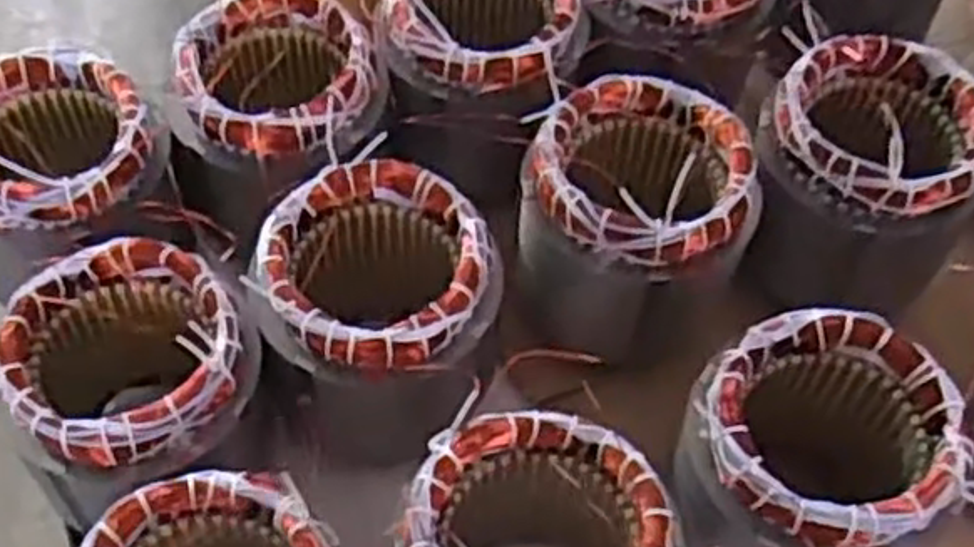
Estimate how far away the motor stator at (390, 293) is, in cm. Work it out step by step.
Opposite edges: (377, 157), (377, 467)
True size ≈ 20.1 cm
Apparent size = 467 - 157 = 310 px
Focal length ≈ 1100 px
Depth = focal length · true size / apparent size = 1100 · 20.1 / 310 = 71.3 cm
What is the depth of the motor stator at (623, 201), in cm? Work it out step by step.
Opposite edges: (631, 74), (631, 362)
True size ≈ 19.5 cm
Apparent size = 362 - 74 = 288 px
Depth = focal length · true size / apparent size = 1100 · 19.5 / 288 = 74.5 cm
